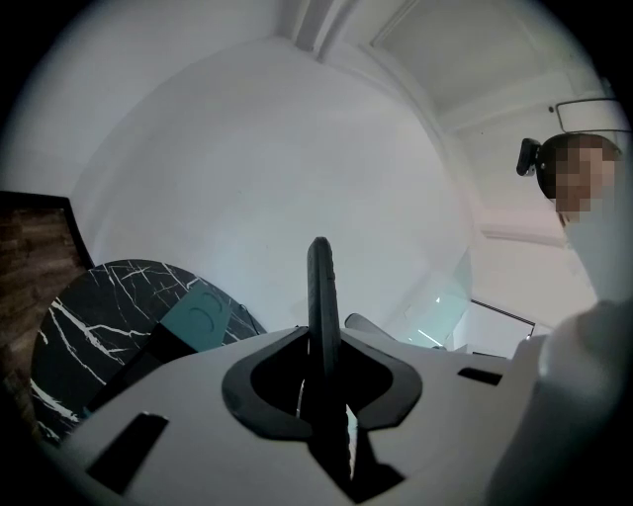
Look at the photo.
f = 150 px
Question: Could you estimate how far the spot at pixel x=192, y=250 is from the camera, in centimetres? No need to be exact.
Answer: 57 centimetres

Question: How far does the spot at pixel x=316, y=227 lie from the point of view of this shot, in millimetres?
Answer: 715 millimetres

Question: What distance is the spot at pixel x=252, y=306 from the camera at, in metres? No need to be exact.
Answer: 0.68 metres

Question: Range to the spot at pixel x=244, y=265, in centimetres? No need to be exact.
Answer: 65 centimetres

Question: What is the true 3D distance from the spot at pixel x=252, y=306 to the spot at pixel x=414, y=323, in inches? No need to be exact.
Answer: 48 inches

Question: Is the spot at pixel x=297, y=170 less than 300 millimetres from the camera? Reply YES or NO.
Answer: NO

